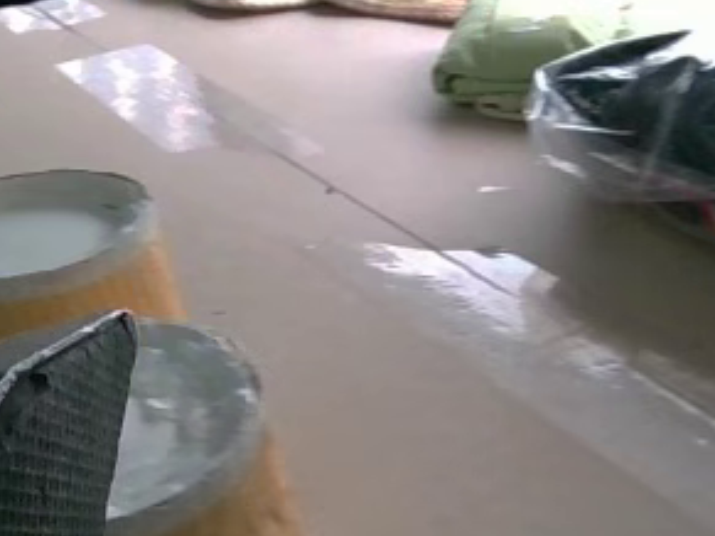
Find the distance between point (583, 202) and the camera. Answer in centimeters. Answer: 37cm
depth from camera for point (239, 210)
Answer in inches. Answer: 15in
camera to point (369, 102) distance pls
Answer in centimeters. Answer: 48cm
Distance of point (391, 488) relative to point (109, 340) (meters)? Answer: 0.16m
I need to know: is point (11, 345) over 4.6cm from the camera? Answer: yes
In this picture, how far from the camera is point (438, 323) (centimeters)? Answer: 31cm
